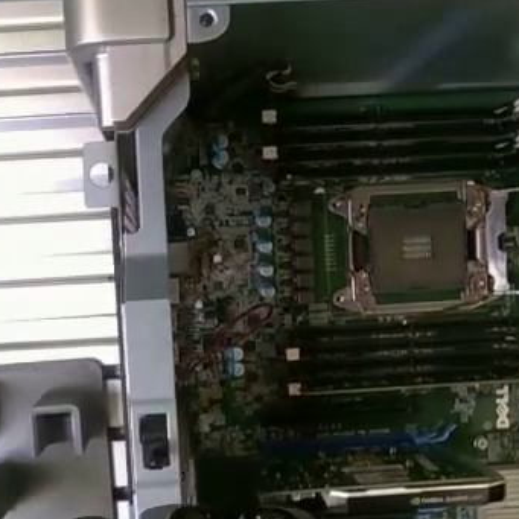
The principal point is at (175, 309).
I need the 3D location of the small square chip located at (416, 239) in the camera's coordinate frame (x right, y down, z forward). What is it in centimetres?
14.2, -4.1, 35.4
